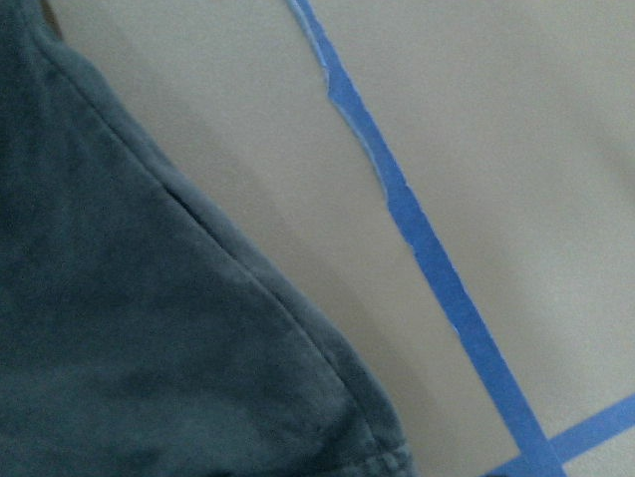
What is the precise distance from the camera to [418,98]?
154mm

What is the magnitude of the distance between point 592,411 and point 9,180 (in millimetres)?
210

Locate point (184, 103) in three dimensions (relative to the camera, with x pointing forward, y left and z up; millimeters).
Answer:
(154, 44, 45)

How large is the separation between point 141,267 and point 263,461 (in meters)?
0.071

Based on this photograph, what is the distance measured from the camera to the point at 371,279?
0.156 meters

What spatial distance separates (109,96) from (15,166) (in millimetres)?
39

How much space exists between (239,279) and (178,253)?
0.021 m

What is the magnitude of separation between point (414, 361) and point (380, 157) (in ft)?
0.230

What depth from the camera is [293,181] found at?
0.155 m

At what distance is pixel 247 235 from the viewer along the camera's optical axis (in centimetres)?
15.5

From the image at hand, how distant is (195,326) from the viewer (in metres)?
0.145

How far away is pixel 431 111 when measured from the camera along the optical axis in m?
0.154

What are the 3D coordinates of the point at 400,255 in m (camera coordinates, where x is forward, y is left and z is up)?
(0.155, -0.028, -0.006)

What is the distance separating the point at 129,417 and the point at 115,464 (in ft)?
0.048

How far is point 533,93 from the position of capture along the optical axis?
15.3 centimetres

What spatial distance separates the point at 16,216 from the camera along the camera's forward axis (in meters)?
0.151

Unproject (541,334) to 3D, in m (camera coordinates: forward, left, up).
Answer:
(0.156, -0.076, -0.033)

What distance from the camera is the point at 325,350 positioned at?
0.141m
